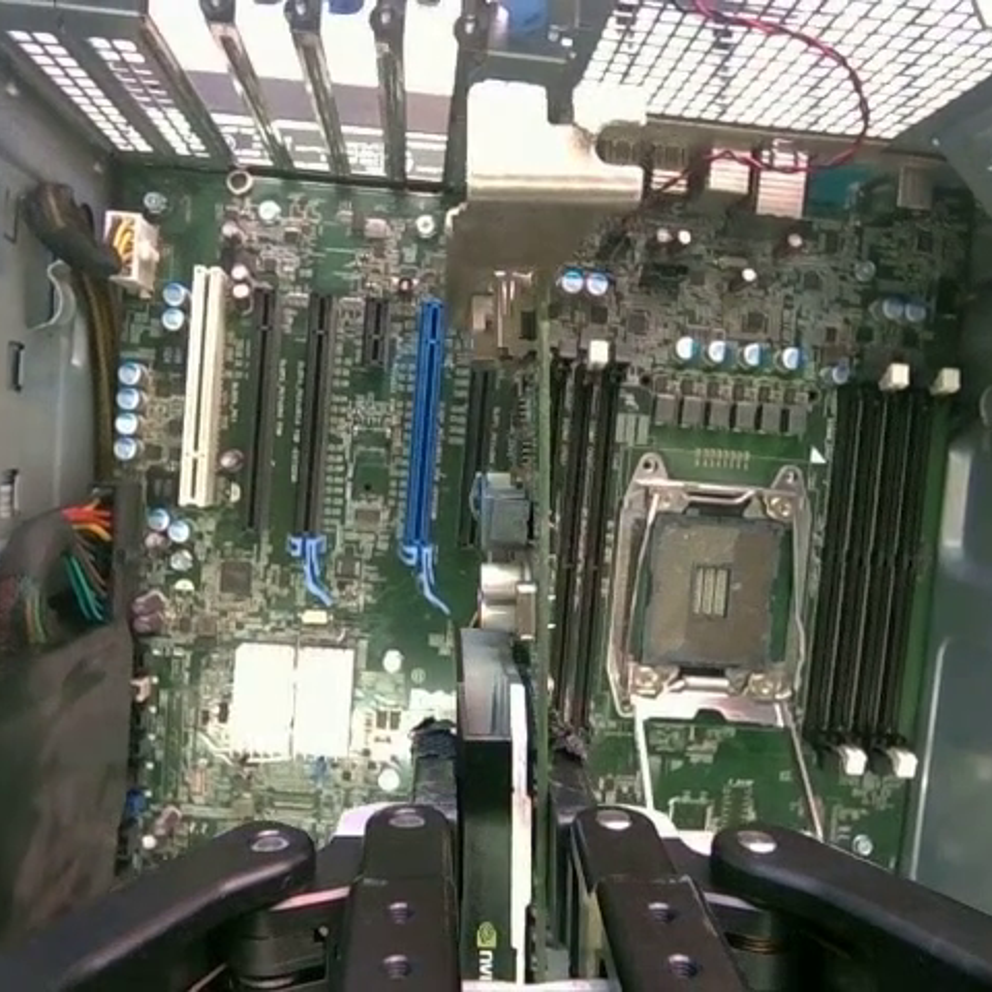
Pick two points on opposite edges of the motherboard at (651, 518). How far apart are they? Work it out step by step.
Physical size ≈ 30.3 cm
Edges: (149, 518), (935, 518)
Apparent size = 935 − 149 = 786 px
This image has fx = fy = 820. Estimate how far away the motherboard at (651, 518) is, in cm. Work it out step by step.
Distance from the camera = focal length × physical size / apparent size = 820 × 30.3 / 786 = 31.6 cm
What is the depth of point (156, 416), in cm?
30.0
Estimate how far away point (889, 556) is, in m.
0.318
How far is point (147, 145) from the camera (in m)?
0.277
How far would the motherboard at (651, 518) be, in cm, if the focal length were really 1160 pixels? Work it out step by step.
Distance from the camera = focal length × physical size / apparent size = 1160 × 30.3 / 786 = 44.7 cm
